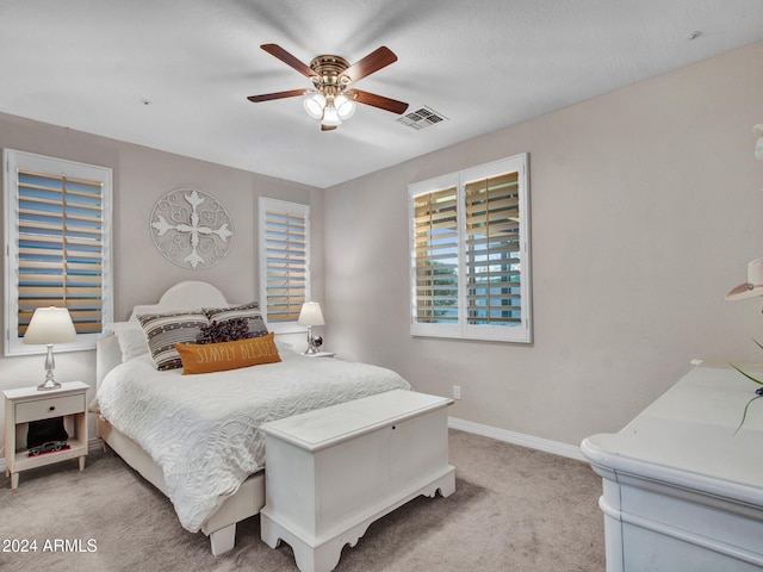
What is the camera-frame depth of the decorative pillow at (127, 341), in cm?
320.7
